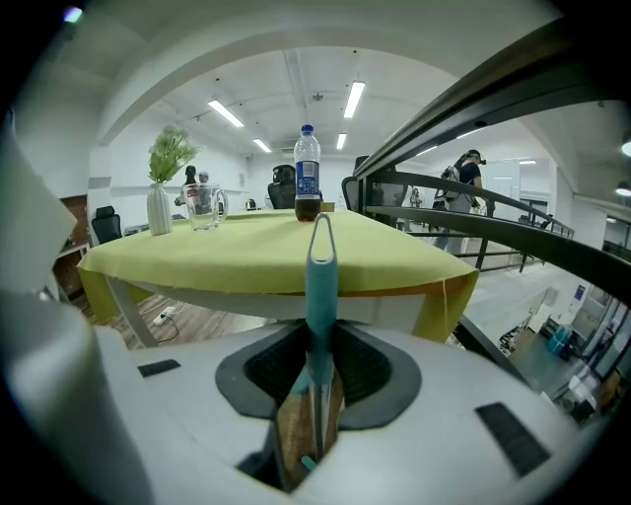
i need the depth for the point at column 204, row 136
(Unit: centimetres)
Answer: 299.9 centimetres
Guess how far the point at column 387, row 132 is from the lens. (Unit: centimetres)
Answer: 371.0 centimetres
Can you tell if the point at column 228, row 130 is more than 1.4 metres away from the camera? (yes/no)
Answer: Yes
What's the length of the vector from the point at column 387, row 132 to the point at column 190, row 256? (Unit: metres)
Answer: 5.614 metres
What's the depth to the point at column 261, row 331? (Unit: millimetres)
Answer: 76 millimetres
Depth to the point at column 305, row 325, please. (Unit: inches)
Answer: 3.7 inches
